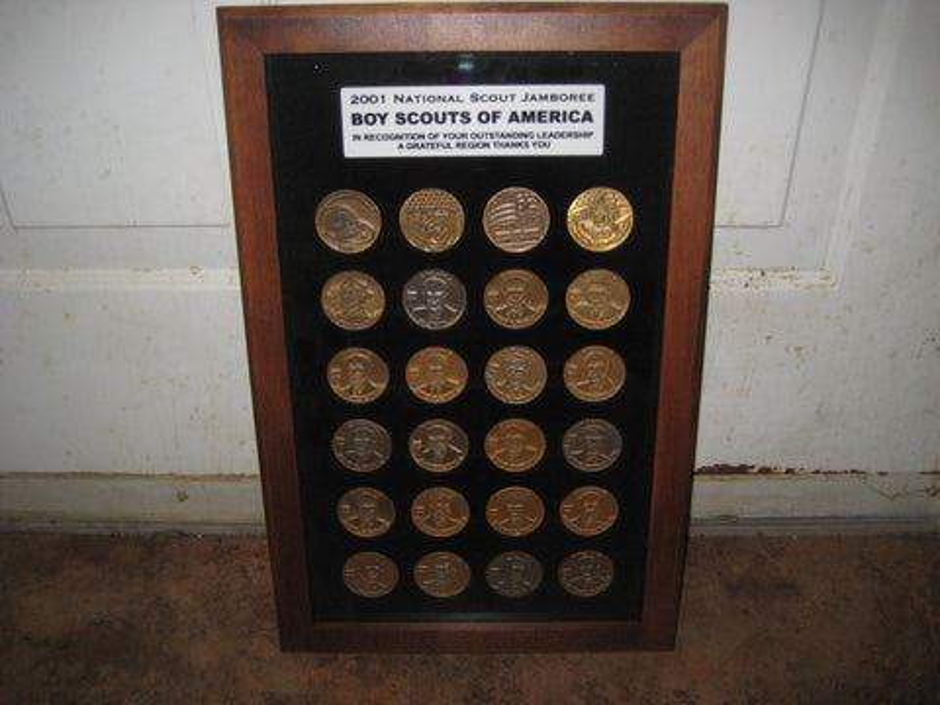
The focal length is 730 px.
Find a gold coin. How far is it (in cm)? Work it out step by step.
Pixel: (600, 220)
Edges: (574, 239), (625, 198)
Span in pixels = sqrt((625 - 574)^2 + (239 - 198)^2) = 65 px
Real span: about 3.9 cm
Depth = focal length * real span / span in pixels = 730 * 3.9 / 65 = 43.8 cm
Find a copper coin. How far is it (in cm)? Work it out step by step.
Pixel: (347, 222)
Edges: (318, 208), (376, 234)
Span in pixels = sqrt((376 - 318)^2 + (234 - 208)^2) = 64 px
Real span: about 3.9 cm
Depth = focal length * real span / span in pixels = 730 * 3.9 / 64 = 44.5 cm
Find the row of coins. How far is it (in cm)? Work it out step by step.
Pixel: (500, 218)
Edges: (316, 222), (629, 218)
Span in pixels = sqrt((629 - 316)^2 + (222 - 218)^2) = 313 px
Real span: about 18.9 cm
Depth = focal length * real span / span in pixels = 730 * 18.9 / 313 = 44.1 cm
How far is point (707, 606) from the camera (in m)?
0.563
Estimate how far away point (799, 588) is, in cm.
57.8
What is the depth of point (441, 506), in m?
0.502
